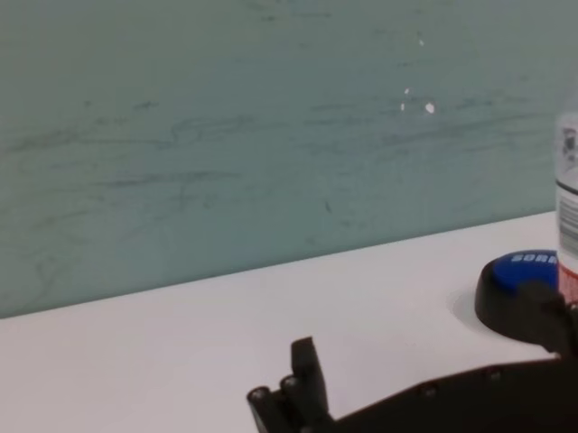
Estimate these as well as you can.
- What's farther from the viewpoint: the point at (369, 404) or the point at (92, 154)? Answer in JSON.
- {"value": "point at (92, 154)"}
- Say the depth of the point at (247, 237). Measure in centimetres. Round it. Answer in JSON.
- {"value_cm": 50}
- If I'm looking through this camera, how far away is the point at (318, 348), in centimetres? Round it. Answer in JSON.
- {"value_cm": 37}
